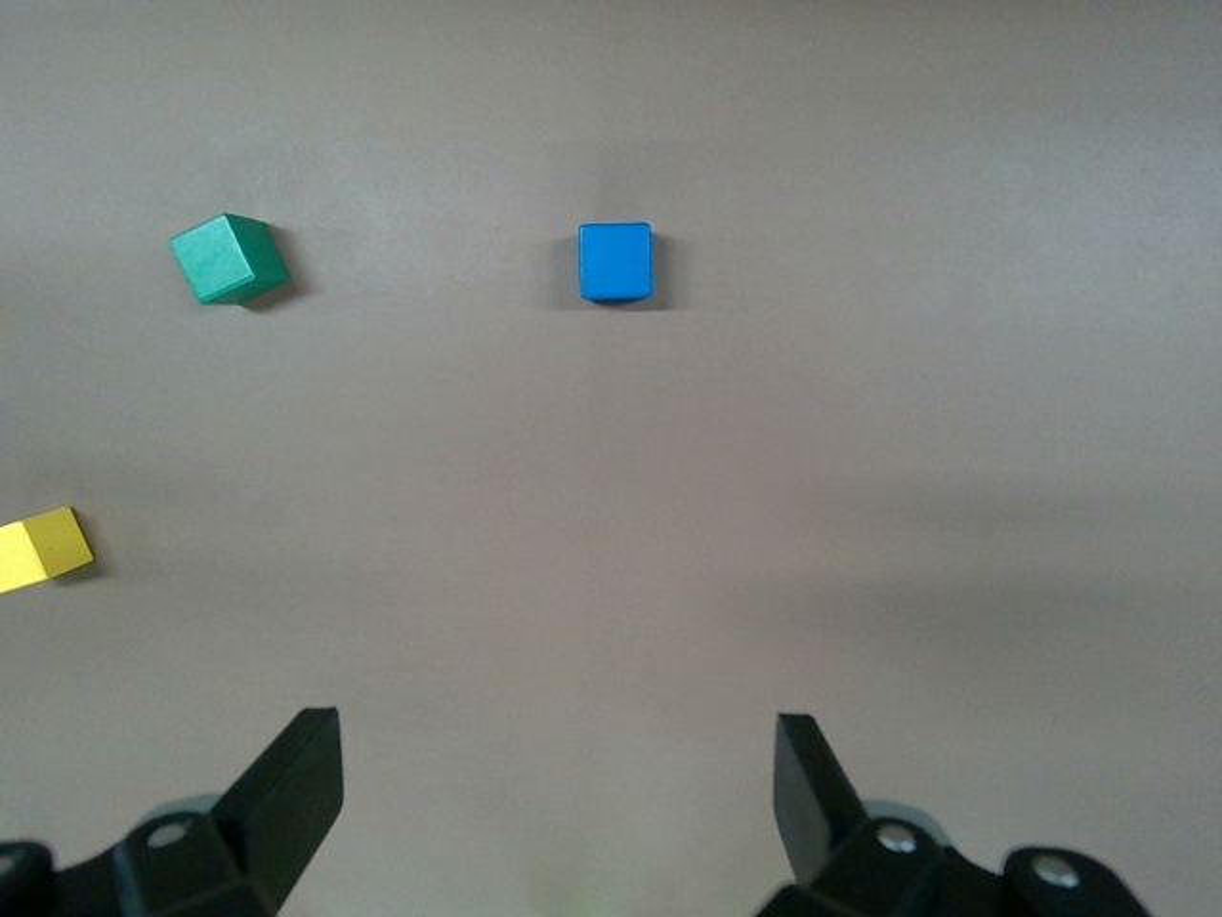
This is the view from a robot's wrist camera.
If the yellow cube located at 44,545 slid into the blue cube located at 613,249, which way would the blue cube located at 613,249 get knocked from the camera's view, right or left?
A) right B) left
A
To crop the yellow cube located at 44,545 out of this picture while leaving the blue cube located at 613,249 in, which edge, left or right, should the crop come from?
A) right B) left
B
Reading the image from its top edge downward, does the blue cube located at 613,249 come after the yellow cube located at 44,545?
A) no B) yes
A
